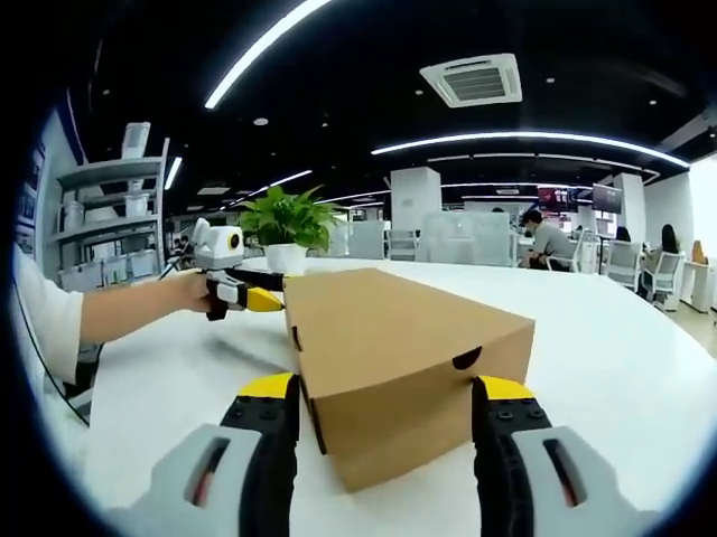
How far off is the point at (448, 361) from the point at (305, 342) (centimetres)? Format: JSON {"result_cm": 8.3}
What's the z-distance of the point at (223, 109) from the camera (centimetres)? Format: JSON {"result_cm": 204.9}
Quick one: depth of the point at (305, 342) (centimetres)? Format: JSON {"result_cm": 13.4}
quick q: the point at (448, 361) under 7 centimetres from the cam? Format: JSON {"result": false}
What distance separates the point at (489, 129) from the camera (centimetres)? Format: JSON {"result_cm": 301.6}
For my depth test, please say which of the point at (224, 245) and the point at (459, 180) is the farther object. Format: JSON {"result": "point at (459, 180)"}
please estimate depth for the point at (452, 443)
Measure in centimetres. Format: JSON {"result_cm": 12.5}
